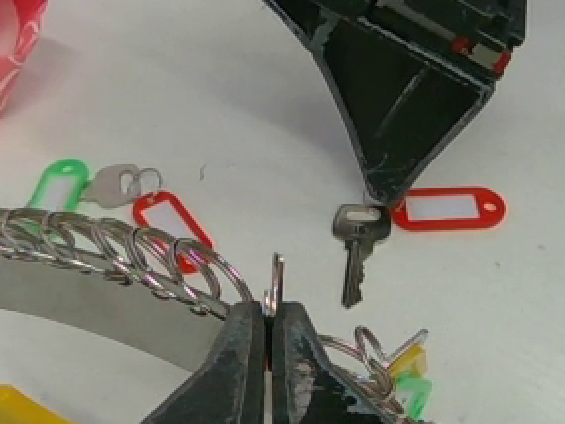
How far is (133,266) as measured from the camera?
15.9cm

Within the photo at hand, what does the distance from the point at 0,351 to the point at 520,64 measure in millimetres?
276

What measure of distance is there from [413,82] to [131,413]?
157 mm

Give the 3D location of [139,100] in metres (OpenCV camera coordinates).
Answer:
(-0.072, -0.056, 0.389)

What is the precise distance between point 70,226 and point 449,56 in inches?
5.85

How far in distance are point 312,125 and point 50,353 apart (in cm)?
15.7

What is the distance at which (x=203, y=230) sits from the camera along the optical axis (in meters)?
0.331

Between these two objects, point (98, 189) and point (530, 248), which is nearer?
point (530, 248)

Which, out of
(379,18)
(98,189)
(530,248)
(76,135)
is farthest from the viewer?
(76,135)

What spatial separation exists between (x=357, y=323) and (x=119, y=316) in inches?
5.87

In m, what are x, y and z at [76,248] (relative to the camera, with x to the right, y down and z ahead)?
(-0.044, 0.008, 0.164)

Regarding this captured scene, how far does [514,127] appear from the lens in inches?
14.13

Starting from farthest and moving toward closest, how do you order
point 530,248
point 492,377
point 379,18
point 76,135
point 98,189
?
point 76,135, point 98,189, point 530,248, point 492,377, point 379,18

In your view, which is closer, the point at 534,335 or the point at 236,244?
the point at 534,335

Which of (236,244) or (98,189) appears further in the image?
(98,189)

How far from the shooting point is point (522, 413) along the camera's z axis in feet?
0.888

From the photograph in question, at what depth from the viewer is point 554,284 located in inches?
11.93

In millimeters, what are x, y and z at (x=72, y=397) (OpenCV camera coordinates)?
(-78, 69, 287)

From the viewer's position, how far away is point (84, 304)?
164mm

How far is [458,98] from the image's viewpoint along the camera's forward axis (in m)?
0.274

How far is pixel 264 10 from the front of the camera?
430mm

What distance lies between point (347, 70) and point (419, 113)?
31 mm

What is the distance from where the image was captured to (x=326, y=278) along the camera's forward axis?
31.3 centimetres
